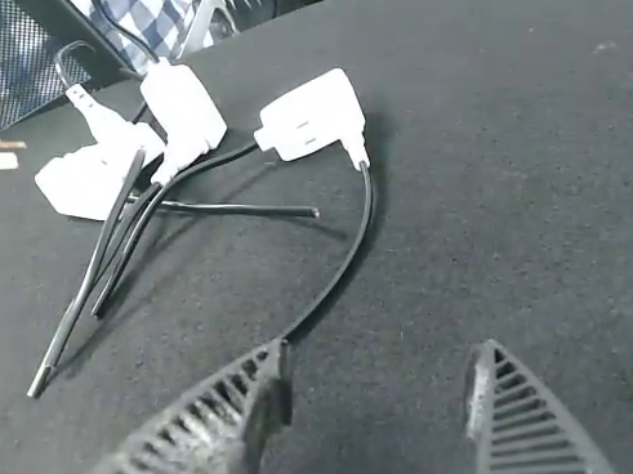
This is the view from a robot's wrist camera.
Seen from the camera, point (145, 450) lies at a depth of 3.8 inches.
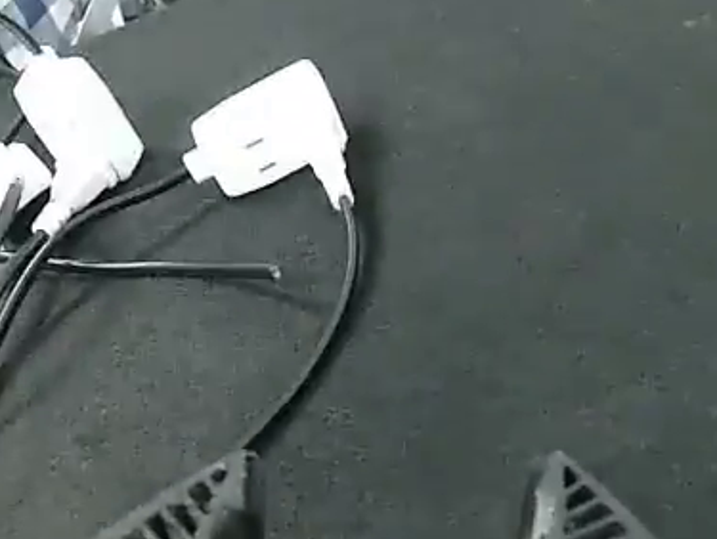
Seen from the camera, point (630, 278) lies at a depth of 9.2 inches.
